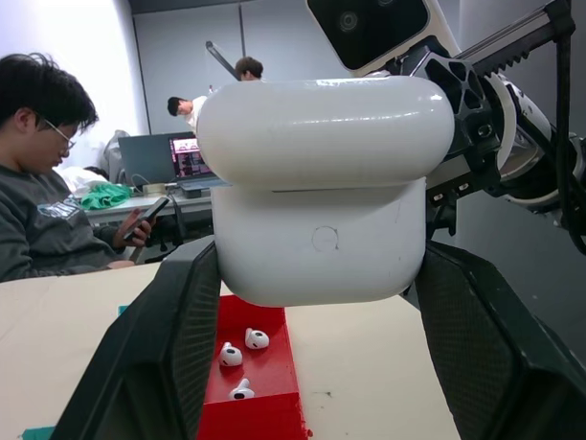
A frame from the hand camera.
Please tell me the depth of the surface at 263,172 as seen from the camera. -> Roughly 7.6 cm from the viewpoint.
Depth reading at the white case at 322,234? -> The camera is 8.6 cm from the white case at 322,234.
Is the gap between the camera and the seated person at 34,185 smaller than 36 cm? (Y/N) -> N.
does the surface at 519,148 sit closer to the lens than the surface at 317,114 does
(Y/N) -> N.
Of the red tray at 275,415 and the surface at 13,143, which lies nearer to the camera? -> The red tray at 275,415 is nearer.
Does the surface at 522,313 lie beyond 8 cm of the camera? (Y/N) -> N.
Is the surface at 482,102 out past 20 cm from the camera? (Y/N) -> N.
